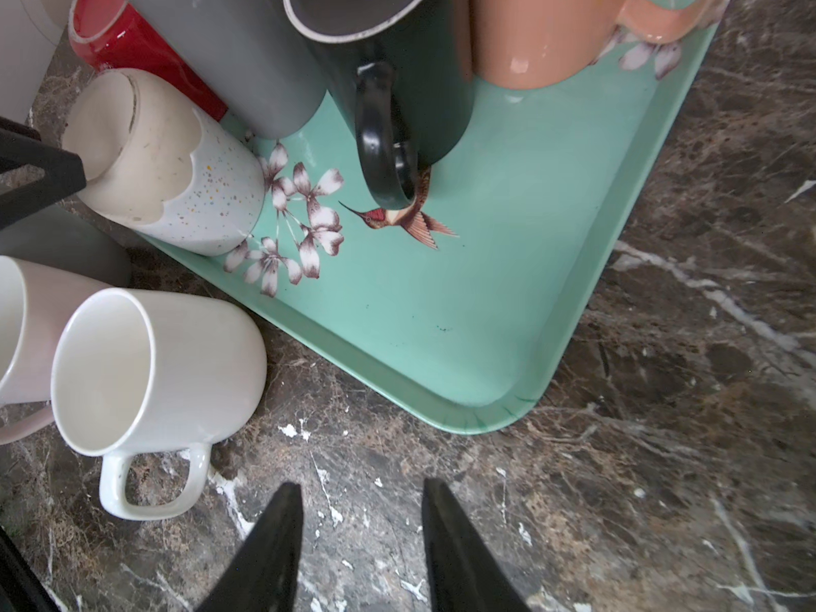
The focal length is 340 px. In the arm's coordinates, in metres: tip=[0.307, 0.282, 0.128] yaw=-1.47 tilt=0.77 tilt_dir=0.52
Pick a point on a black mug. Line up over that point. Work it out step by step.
Black mug: pixel (391, 49)
Spot straight below the gripper: (432, 438)
Gap right in the image ~ 0.008 m (as if seen from straight overhead; perspective puts the point's pixel left of the landing spot)
Gap up in the image ~ 0.155 m
Image right, in the arm's axes = (cos(yaw), sin(yaw)) = (cos(-1.47), sin(-1.47)) = (0.101, -0.995)
Image up, in the arm's axes = (-sin(yaw), cos(yaw)) = (0.995, 0.101)
Move = gap right * image right + gap up * image up = 0.008 * (0.101, -0.995) + 0.155 * (0.995, 0.101) = (0.155, 0.008) m
Goal = tip + move = (0.307, 0.282) + (0.155, 0.008) = (0.462, 0.290) m
Distance to move = sqrt(0.155**2 + 0.008**2) = 0.155 m
Already lined up (within 0.02 m)? 0.155 >= 0.02, so no
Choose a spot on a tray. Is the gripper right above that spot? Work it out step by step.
Tray: pixel (449, 324)
Spot straight below the gripper: (432, 438)
Gap right in the image ~ 0.014 m
Gap up in the image ~ 0.061 m
Image right, in the arm's axes = (cos(yaw), sin(yaw)) = (cos(-1.47), sin(-1.47)) = (0.101, -0.995)
Image up, in the arm's axes = (-sin(yaw), cos(yaw)) = (0.995, 0.101)
Move = gap right * image right + gap up * image up = 0.014 * (0.101, -0.995) + 0.061 * (0.995, 0.101) = (0.062, -0.008) m
Goal = tip + move = (0.307, 0.282) + (0.062, -0.008) = (0.369, 0.274) m
Distance to move = sqrt(0.062**2 + (-0.008)**2) = 0.063 m
Lined up (within 0.02 m)? 0.063 >= 0.02, so no
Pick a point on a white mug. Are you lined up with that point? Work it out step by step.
White mug: pixel (160, 362)
Spot straight below the gripper: (432, 438)
Gap right in the image ~ -0.115 m
Gap up in the image ~ 0.040 m
Image right, in the arm's axes = (cos(yaw), sin(yaw)) = (cos(-1.47), sin(-1.47)) = (0.101, -0.995)
Image up, in the arm's axes = (-sin(yaw), cos(yaw)) = (0.995, 0.101)
Move = gap right * image right + gap up * image up = -0.115 * (0.101, -0.995) + 0.040 * (0.995, 0.101) = (0.028, 0.118) m
Goal = tip + move = (0.307, 0.282) + (0.028, 0.118) = (0.335, 0.400) m
Distance to move = sqrt(0.028**2 + 0.118**2) = 0.121 m
Lined up (within 0.02 m)? 0.121 >= 0.02, so no
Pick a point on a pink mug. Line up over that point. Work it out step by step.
Pink mug: pixel (537, 41)
Spot straight below the gripper: (432, 438)
Gap right in the image ~ 0.074 m
Gap up in the image ~ 0.201 m
Image right, in the arm's axes = (cos(yaw), sin(yaw)) = (cos(-1.47), sin(-1.47)) = (0.101, -0.995)
Image up, in the arm's axes = (-sin(yaw), cos(yaw)) = (0.995, 0.101)
Move = gap right * image right + gap up * image up = 0.074 * (0.101, -0.995) + 0.201 * (0.995, 0.101) = (0.207, -0.053) m
Goal = tip + move = (0.307, 0.282) + (0.207, -0.053) = (0.514, 0.229) m
Distance to move = sqrt(0.207**2 + (-0.053)**2) = 0.214 m
Already lined up (within 0.02 m)? 0.214 >= 0.02, so no
